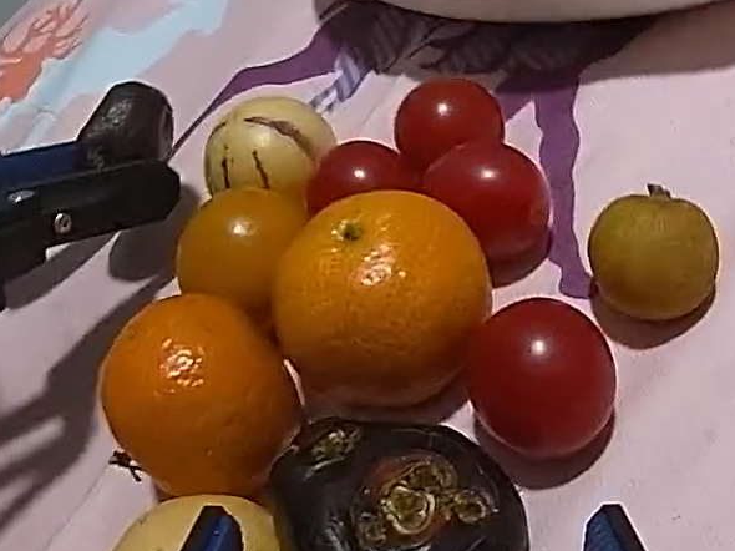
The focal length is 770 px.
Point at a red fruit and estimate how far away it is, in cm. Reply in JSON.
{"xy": [490, 185], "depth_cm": 17.2}
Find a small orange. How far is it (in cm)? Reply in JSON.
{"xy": [199, 399], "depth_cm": 14.5}
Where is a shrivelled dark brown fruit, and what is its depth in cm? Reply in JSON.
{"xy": [400, 522], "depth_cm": 12.6}
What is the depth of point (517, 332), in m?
0.14
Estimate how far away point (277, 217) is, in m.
0.18
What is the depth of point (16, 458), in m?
0.20
